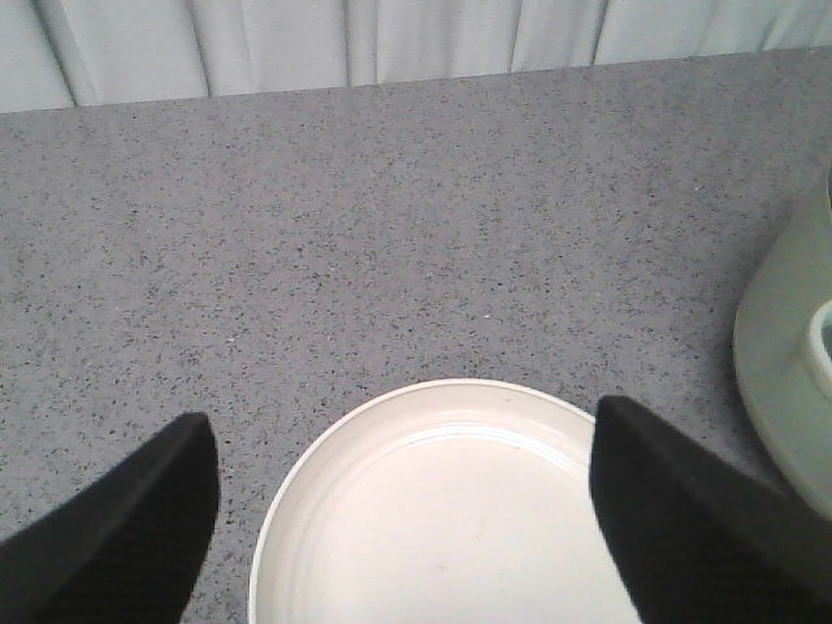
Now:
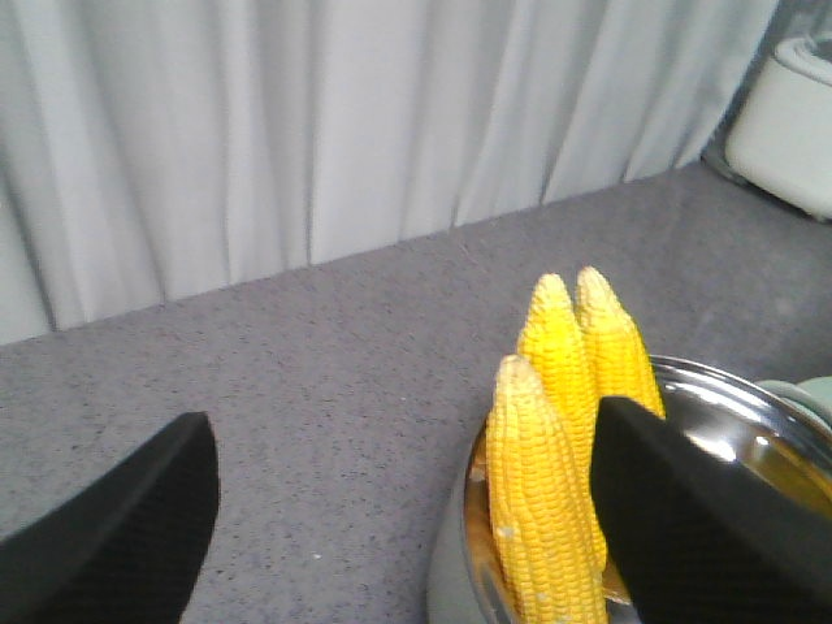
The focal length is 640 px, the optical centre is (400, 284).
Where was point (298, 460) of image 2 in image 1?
[579, 218]
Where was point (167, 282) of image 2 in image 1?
[456, 55]
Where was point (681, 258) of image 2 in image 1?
out of view
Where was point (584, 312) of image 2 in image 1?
out of view
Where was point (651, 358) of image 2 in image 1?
out of view
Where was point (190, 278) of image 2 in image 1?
[477, 56]
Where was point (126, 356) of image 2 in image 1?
[414, 112]
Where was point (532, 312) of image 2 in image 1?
out of view
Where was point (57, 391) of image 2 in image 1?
[354, 128]
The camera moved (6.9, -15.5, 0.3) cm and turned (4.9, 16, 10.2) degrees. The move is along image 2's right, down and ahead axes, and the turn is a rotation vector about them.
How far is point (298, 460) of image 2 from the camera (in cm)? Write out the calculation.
Same point in image 1: (579, 218)
Lens distortion: small
Corrected for the turn = (579, 218) rotated by (-4.9, -16, -10.2) degrees = (387, 261)
Parallax in y = 261 - 460 = -199 px
Pixels from centre = 261 - 284 = -23 px
Depth = (focal length * move down - pixels from centre * move ahead) / parallax = (640 * (-15.5) - (-23) * 0.3) / (-199) = (-9920 - (-6.9)) / (-199) = -9913.1 / (-199) = 49.8 cm
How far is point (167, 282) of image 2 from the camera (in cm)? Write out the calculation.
Same point in image 1: (456, 55)
Lens distortion: small
Corrected for the turn = (456, 55) rotated by (-4.9, -16, -10.2) degrees = (240, 120)
Parallax in y = 120 - 282 = -162 px
Pixels from centre = 120 - 284 = -164 px
Depth = (focal length * move down - pixels from centre * move ahead) / parallax = (640 * (-15.5) - (-164) * 0.3) / (-162) = (-9920 - (-49.2)) / (-162) = -9870.8 / (-162) = 60.9 cm
